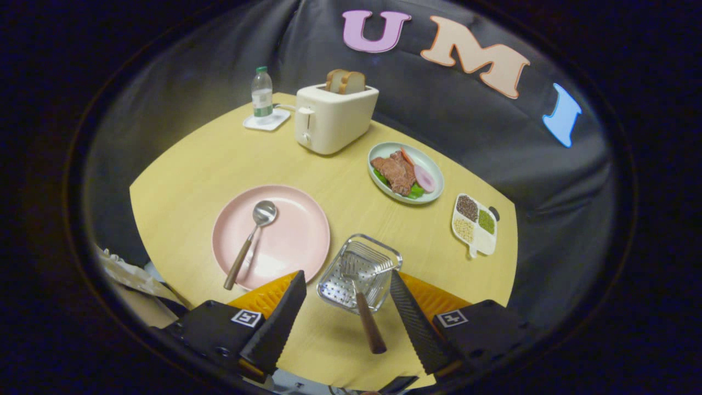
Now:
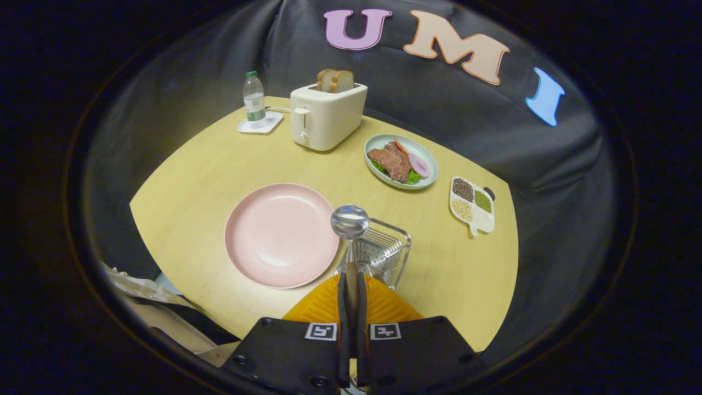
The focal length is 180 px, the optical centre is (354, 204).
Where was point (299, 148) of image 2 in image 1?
[301, 150]
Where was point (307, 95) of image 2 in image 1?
[313, 95]
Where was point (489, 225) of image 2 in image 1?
[489, 247]
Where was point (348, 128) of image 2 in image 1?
[354, 133]
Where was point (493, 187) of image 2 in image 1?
[499, 207]
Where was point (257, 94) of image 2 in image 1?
[265, 90]
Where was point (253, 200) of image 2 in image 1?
[245, 199]
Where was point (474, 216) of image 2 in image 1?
[475, 237]
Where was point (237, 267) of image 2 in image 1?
[221, 264]
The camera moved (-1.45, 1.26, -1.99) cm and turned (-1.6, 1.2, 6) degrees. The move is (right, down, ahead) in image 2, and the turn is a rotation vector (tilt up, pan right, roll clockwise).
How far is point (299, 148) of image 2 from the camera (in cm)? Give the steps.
In image 1: (301, 150)
Lens distortion: too large to triangulate
Depth by eye ≈ 44.6 cm
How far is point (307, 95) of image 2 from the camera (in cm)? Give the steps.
In image 1: (313, 95)
Lens distortion: too large to triangulate
Depth by eye ≈ 30.6 cm
